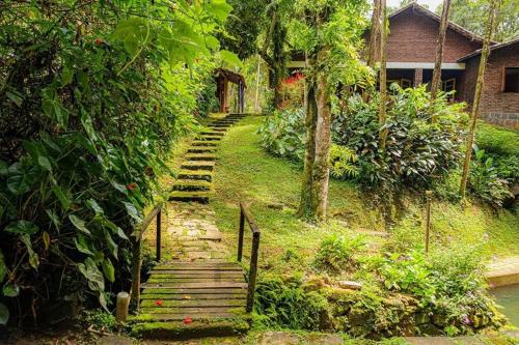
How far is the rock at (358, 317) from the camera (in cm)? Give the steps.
Edges: (347, 316), (368, 316)
Physical size ≈ 22.7 cm
Size in the image = 368 − 347 = 21 px
Focal length ≈ 380 px
Distance = focal length × physical size / size in the image = 380 × 22.7 / 21 = 410.8 cm
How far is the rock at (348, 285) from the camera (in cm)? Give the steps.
Edges: (338, 283), (362, 286)
Physical size ≈ 27.5 cm
Size in the image = √((362 − 338)² + (286 − 283)²) = 24 px
Distance = focal length × physical size / size in the image = 380 × 27.5 / 24 = 435.4 cm
